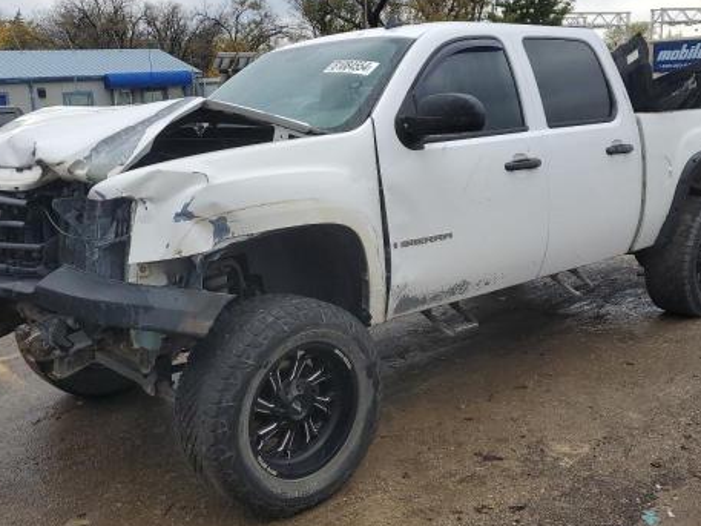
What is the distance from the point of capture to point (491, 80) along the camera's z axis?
4.28m

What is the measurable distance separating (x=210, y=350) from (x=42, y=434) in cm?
184

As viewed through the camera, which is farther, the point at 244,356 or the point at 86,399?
the point at 86,399

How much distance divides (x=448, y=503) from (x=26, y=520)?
1.83m

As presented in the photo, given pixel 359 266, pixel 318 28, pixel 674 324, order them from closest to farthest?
pixel 359 266 < pixel 674 324 < pixel 318 28

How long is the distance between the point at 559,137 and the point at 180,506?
2.75 meters

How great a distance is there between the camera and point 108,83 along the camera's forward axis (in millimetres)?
37144

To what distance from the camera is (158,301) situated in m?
2.86

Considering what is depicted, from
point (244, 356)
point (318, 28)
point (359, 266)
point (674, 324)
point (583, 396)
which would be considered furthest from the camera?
point (318, 28)

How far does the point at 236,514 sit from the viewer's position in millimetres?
3389

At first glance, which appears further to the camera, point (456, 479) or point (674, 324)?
point (674, 324)

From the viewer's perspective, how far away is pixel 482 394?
462 centimetres

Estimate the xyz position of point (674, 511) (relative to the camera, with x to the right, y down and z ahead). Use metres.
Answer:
(1.33, 1.02, 3.23)

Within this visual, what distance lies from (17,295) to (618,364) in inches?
139

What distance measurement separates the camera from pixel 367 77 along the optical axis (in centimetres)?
388

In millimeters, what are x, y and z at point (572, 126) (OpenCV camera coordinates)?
(1275, -783, 4561)

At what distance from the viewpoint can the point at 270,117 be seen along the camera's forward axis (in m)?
3.44

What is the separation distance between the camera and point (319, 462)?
11.1 ft

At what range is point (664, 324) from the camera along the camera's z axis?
5.73 m

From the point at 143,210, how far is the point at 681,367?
11.6 feet

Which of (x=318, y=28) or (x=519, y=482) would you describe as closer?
(x=519, y=482)

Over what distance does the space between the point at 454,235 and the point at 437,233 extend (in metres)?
0.12

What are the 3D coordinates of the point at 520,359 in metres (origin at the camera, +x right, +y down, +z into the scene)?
(1.11, 0.63, 5.19)
